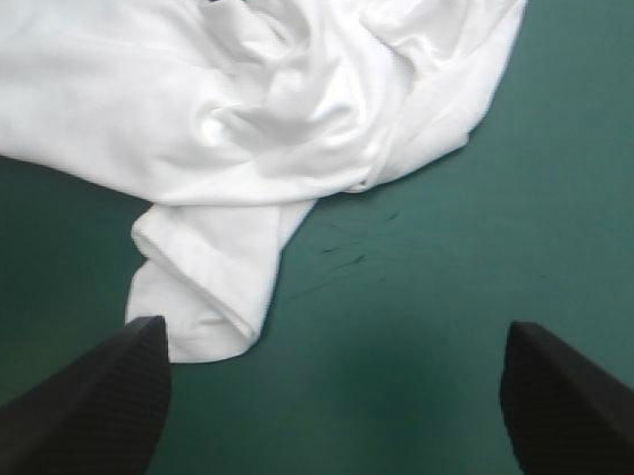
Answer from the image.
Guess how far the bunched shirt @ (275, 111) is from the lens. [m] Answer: That's 0.329 m.
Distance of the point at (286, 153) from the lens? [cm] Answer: 34.5 cm from the camera.
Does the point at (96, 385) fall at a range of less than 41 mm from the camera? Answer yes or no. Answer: no
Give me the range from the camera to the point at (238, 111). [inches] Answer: Somewhere near 13.6 in.
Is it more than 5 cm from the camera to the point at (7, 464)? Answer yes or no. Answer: yes
